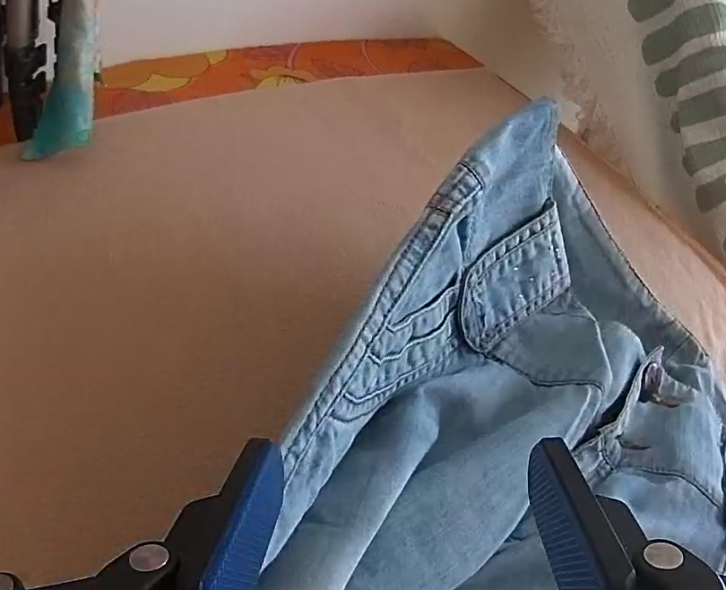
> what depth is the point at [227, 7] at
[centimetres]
38.6 cm
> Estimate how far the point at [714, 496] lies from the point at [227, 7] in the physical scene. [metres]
0.464 m
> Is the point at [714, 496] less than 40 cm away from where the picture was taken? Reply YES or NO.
YES
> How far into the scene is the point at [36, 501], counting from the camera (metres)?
0.166 m
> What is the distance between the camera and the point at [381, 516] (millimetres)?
176 mm
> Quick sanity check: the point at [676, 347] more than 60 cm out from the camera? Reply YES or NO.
NO
